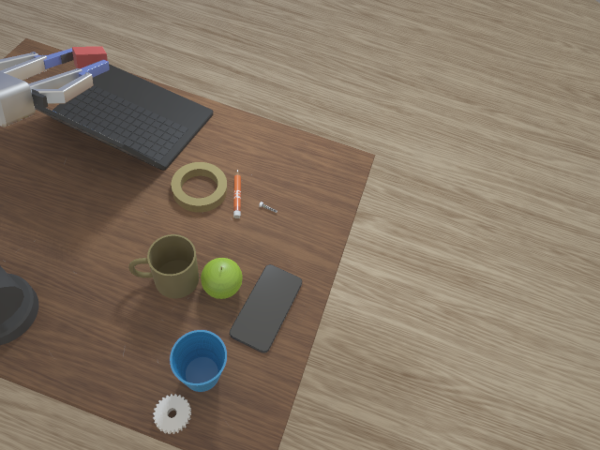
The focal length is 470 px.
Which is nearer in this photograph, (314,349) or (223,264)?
(223,264)

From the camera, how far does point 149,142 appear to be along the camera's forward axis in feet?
3.392

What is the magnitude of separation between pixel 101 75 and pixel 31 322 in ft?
2.016

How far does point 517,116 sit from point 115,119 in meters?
2.062

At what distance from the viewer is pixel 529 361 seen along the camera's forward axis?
5.616 ft

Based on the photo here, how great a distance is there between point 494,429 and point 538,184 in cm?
115.6

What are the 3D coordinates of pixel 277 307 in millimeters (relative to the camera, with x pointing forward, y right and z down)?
(869, -42, 152)

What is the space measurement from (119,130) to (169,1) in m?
1.869

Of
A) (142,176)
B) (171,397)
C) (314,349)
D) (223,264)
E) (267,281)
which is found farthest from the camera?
(314,349)

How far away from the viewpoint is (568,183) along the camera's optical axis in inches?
87.06

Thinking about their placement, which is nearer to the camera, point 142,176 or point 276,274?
point 276,274

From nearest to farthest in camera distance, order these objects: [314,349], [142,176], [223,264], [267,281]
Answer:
[223,264]
[267,281]
[142,176]
[314,349]

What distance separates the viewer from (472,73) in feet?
8.410

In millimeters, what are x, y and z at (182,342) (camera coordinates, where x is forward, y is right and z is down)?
(740, -184, 184)

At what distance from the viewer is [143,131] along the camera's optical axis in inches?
41.30

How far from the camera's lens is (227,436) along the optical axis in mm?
752

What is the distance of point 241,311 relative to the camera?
857 millimetres

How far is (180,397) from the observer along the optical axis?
0.758 m

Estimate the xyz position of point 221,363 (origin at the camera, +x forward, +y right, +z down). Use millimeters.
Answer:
(759, -125, 221)

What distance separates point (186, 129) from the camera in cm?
106.7

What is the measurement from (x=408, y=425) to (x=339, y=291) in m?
0.507

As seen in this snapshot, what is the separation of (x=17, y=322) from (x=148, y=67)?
1.789m
